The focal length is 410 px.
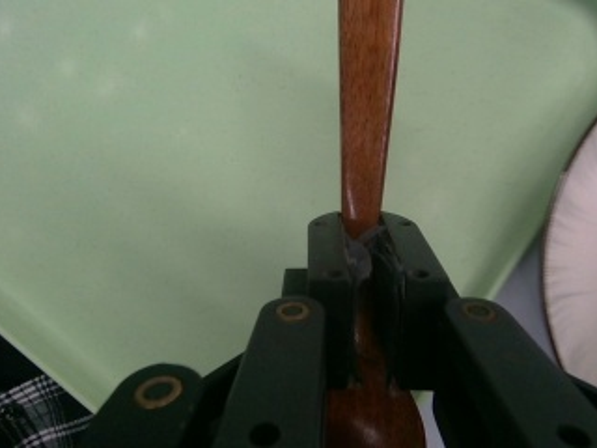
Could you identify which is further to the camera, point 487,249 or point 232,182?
point 232,182

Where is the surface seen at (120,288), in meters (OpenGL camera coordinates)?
(-0.085, -0.031, -0.199)

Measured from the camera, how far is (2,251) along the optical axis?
0.216 m

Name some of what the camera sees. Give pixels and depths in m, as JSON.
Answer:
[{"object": "handle", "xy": [368, 103], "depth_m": 0.080}]

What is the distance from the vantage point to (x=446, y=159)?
0.166m

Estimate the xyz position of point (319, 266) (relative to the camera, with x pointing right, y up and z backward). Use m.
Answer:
(0.004, -0.008, -0.081)

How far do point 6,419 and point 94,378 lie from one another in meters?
0.058

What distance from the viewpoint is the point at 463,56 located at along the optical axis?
0.547 feet

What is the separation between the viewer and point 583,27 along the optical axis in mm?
156

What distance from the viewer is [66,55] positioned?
0.696 ft

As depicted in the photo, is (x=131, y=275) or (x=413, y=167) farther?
(x=131, y=275)

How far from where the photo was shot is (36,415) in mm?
208

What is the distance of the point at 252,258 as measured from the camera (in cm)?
18.4

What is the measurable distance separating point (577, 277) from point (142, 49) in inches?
8.53

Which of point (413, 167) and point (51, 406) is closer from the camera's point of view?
point (413, 167)

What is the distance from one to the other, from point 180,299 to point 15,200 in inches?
4.10

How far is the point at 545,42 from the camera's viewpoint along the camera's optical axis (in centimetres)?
15.9

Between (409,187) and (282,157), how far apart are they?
2.27 inches
